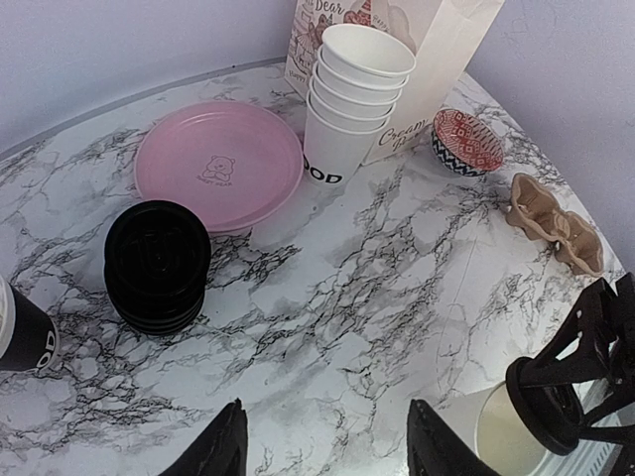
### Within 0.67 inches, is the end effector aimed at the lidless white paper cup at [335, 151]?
no

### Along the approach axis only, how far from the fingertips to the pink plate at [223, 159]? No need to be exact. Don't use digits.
thirteen inches

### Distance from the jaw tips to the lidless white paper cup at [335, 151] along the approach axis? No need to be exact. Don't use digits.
eleven inches

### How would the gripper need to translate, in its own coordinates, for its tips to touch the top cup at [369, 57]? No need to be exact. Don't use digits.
two inches to the right, five inches up, eleven inches forward

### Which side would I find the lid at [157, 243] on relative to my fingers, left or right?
left

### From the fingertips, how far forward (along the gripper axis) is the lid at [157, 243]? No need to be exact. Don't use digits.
seven inches

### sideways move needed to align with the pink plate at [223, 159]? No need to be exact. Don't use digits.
five inches to the left

